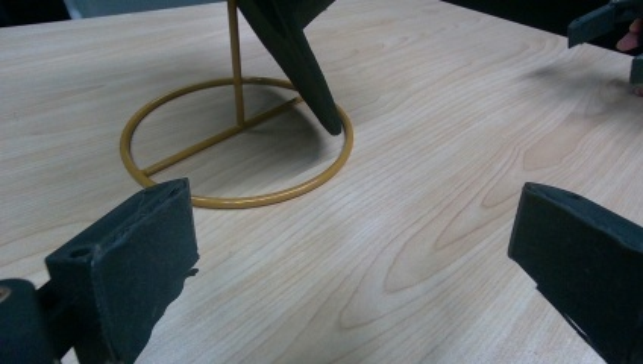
Is it the spot at pixel x=487, y=96 or the spot at pixel x=434, y=301 that's closer to the camera?
the spot at pixel x=434, y=301
Is it the spot at pixel x=407, y=70 or the spot at pixel x=496, y=307 that's closer to the camera?
the spot at pixel x=496, y=307
Is it the spot at pixel x=593, y=141 or the spot at pixel x=313, y=47 that's closer to the camera?
the spot at pixel x=593, y=141
distance from camera to the spot at pixel x=405, y=126, in millimetres?
259 mm
Judging from the image, how far is the spot at pixel x=593, y=141 from the spot at pixel x=313, y=47, in millimetres?
282 mm
